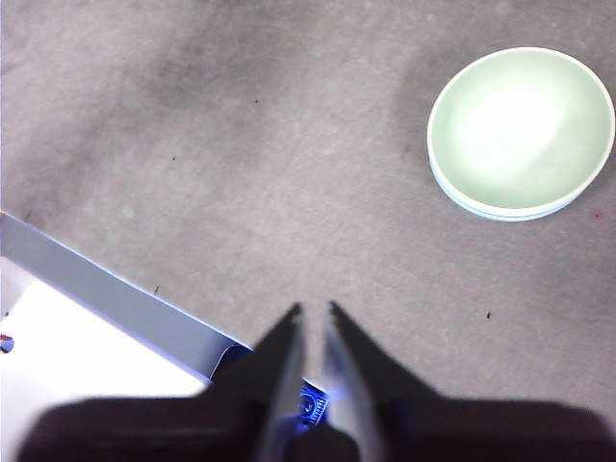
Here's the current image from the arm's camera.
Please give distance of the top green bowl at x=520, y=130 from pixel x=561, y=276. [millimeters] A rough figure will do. 137
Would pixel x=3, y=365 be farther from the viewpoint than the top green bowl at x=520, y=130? yes
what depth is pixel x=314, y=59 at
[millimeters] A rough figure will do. 507
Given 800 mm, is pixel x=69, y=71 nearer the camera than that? yes
